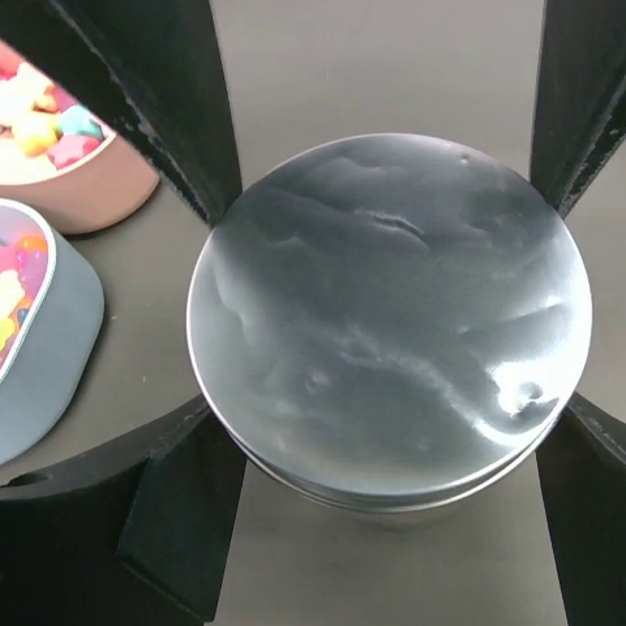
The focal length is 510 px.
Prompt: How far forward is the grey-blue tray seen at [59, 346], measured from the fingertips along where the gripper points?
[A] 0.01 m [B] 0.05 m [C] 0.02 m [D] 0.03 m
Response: [D]

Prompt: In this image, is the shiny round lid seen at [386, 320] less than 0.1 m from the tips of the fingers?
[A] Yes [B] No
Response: [A]

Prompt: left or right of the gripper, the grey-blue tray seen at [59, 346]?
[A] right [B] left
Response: [B]

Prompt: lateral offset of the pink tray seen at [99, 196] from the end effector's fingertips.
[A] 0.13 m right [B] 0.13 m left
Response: [B]

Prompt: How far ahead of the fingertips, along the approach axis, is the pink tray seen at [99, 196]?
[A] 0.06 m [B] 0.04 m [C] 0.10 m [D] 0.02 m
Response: [C]

